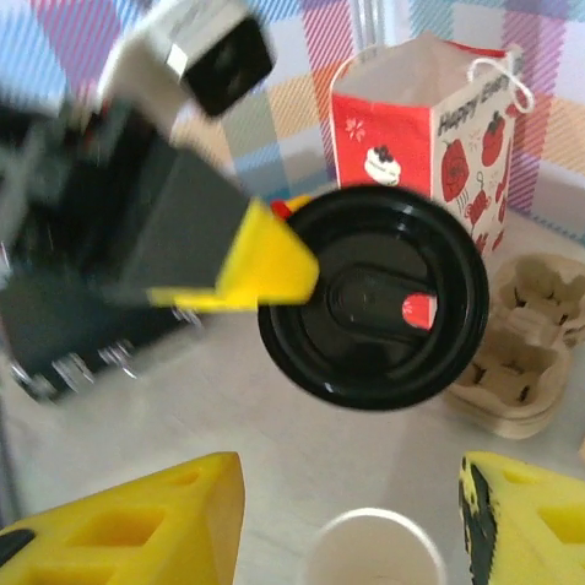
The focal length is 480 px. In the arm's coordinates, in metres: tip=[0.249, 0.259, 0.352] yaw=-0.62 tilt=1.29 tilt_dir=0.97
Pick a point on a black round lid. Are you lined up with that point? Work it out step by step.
Black round lid: pixel (388, 330)
Where the gripper would land if it went straight down: below the image
Offset right in the image ~ 0.013 m
Offset up in the image ~ 0.089 m
Image right, in the arm's axes = (cos(yaw), sin(yaw)) = (cos(-0.62), sin(-0.62)) = (0.814, -0.581)
Image up, in the arm's axes = (-sin(yaw), cos(yaw)) = (0.581, 0.814)
Move = offset right * image right + offset up * image up = 0.013 * (0.814, -0.581) + 0.089 * (0.581, 0.814) = (0.062, 0.065) m
Goal = tip + move = (0.249, 0.259) + (0.062, 0.065) = (0.311, 0.324) m
Length of the move = sqrt(0.062**2 + 0.065**2) = 0.090 m
Lined up (within 0.02 m)? 0.090 >= 0.02, so no
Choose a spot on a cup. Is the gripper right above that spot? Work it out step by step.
Cup: pixel (368, 548)
Where the gripper would land if it went straight down: below the image
Offset right in the image ~ -0.003 m
Offset up in the image ~ 0.081 m
Image right, in the arm's axes = (cos(yaw), sin(yaw)) = (cos(-0.62), sin(-0.62)) = (0.814, -0.581)
Image up, in the arm's axes = (-sin(yaw), cos(yaw)) = (0.581, 0.814)
Move = offset right * image right + offset up * image up = -0.003 * (0.814, -0.581) + 0.081 * (0.581, 0.814) = (0.045, 0.068) m
Goal = tip + move = (0.249, 0.259) + (0.045, 0.068) = (0.294, 0.327) m
Length of the move = sqrt(0.045**2 + 0.068**2) = 0.082 m
Lined up (within 0.02 m)? 0.082 >= 0.02, so no
